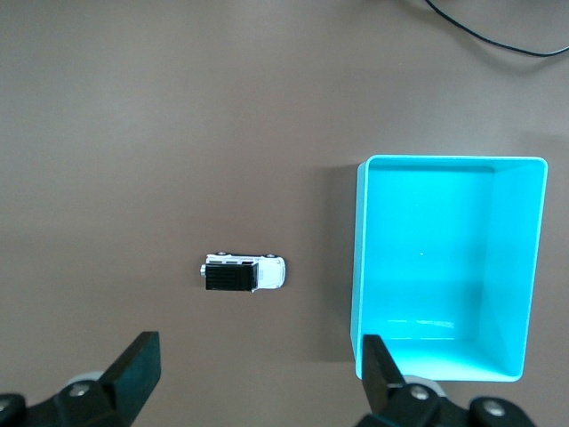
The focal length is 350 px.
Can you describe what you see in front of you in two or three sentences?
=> I'm looking down at a plain grey-brown surface with a small white and black toy vehicle near the middle and an empty bright blue bin to its right. Two black gripper fingers show along the bottom edge, and a thin dark cable curves across the top right corner.
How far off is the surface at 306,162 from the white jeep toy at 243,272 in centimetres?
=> 19.9cm.
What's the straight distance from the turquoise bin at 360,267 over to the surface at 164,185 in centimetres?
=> 33.1cm.
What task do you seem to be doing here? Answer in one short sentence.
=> I seem to be about to pick up the toy vehicle, probably to put it in the bin.
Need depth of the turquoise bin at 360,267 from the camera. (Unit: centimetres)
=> 47.9cm.
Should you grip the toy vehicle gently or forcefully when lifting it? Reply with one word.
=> Gently
